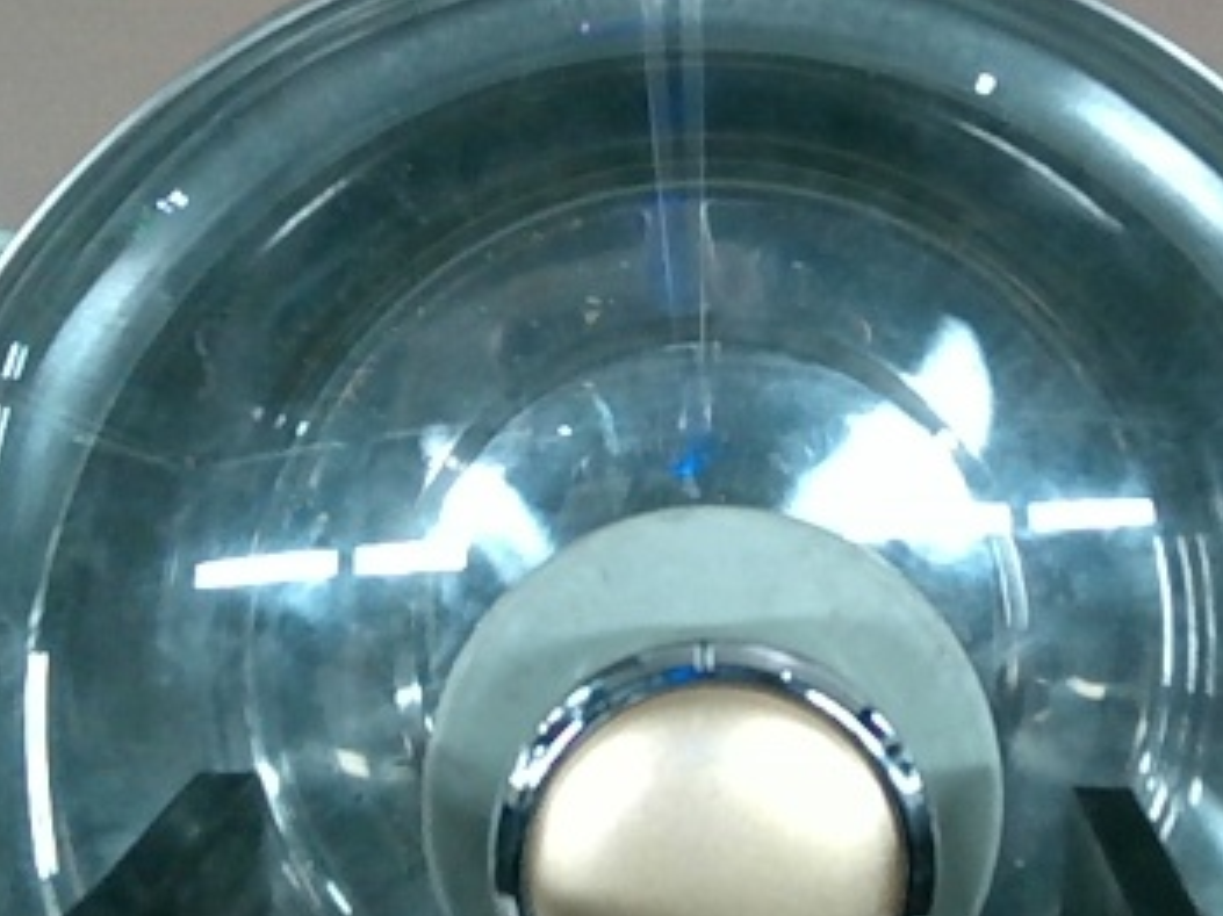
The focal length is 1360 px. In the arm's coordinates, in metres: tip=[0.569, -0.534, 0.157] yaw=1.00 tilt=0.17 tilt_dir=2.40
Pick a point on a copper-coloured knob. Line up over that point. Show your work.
Copper-coloured knob: at (712, 865)
Spot straight below the gripper: (668, 856)
Gap right in the picture: about 0.006 m
Gap up in the picture: about 0.010 m
Picture right, in the arm's axes = (cos(yaw), sin(yaw)) = (cos(1.00), sin(1.00)) = (0.540, 0.841)
Picture up, in the arm's axes = (-sin(yaw), cos(yaw)) = (-0.841, 0.540)
Move = gap right * picture right + gap up * picture up = 0.006 * (0.540, 0.841) + 0.010 * (-0.841, 0.540) = (-0.005, 0.010) m
Goal = tip + move = (0.569, -0.534) + (-0.005, 0.010) = (0.564, -0.524) m
Distance to move = sqrt((-0.005)^2 + 0.010^2) = 0.011 m
Already lined up (within 0.02 m)? 0.011 < 0.02, so yes
